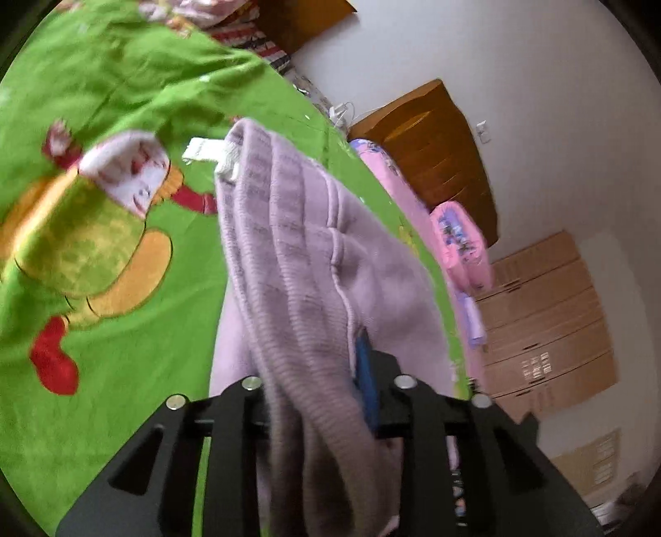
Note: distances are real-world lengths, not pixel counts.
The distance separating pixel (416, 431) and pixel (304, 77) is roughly 1.547 m.
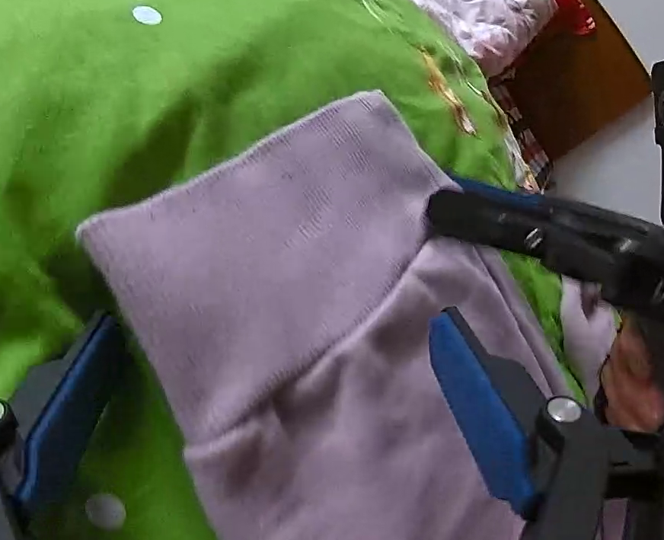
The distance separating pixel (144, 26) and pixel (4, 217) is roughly 0.081 m.
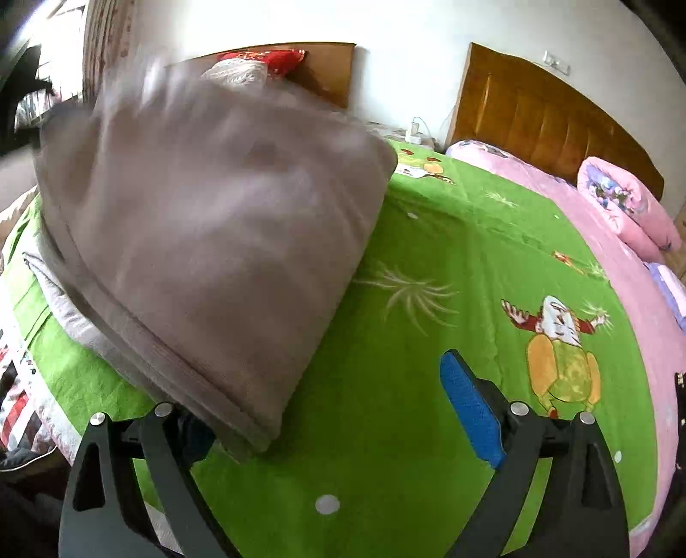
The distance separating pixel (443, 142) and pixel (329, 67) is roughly 0.795 m.
